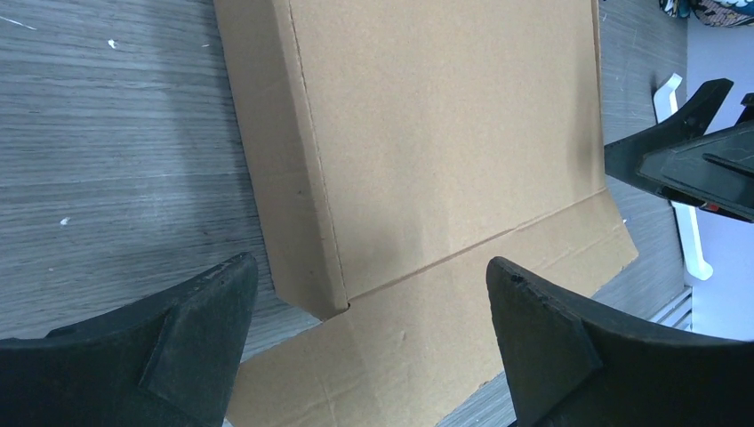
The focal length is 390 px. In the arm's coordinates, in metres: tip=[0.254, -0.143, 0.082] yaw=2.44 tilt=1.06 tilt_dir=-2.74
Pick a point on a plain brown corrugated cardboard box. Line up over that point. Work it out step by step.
Plain brown corrugated cardboard box: at (417, 104)
Going straight down, the gripper lands at: (356, 260)
Gap right in the image ≈ 0.032 m
Gap up in the image ≈ 0.069 m
Image right, in the arm's axes = (cos(yaw), sin(yaw)) = (cos(2.44), sin(2.44)) = (-0.764, 0.645)
Image up, in the arm's axes = (-sin(yaw), cos(yaw)) = (-0.645, -0.764)
Move = gap right × image right + gap up × image up = 0.032 × (-0.764, 0.645) + 0.069 × (-0.645, -0.764) = (-0.069, -0.032) m
New position = tip + move = (0.254, -0.143) + (-0.069, -0.032) = (0.185, -0.175) m
Length of the move = √((-0.069)² + (-0.032)²) = 0.076 m
Lined up before the move (within 0.02 m)? 0.076 ≥ 0.02, so no
